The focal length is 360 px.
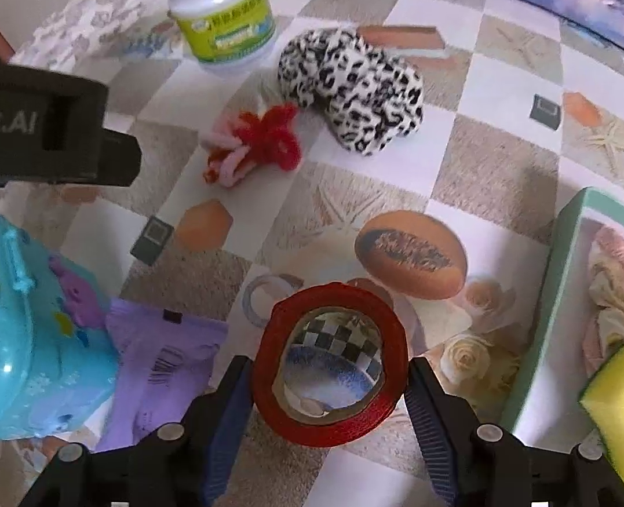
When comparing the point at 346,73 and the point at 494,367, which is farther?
the point at 346,73

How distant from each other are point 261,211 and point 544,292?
142 mm

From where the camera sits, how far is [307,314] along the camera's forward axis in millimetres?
116

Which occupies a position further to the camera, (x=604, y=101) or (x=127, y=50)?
(x=127, y=50)

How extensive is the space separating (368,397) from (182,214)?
13.5cm

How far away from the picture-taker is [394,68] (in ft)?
0.54

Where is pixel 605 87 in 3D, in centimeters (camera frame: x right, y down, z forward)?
(21.5, -12.8, 17.5)

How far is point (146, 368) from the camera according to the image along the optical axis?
0.397 ft

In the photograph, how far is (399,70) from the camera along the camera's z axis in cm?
16.4

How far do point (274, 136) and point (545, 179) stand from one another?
0.15 metres

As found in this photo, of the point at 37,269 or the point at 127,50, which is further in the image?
the point at 127,50

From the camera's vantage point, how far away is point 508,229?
0.511 ft

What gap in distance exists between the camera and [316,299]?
0.12 m

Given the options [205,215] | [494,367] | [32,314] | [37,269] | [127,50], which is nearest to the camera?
[32,314]

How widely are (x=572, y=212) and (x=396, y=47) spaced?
6.10 inches

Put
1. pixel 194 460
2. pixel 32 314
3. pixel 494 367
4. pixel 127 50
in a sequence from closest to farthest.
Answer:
pixel 194 460 < pixel 32 314 < pixel 494 367 < pixel 127 50

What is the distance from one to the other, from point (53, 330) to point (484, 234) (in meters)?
0.19

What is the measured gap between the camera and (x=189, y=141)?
0.20m

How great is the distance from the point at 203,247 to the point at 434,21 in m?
0.23

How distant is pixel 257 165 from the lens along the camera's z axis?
0.19m

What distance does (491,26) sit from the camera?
0.20 metres

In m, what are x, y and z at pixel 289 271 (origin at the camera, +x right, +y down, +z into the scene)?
(-0.010, 0.008, 0.165)

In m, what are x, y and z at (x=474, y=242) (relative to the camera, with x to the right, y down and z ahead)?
(0.077, -0.006, 0.156)
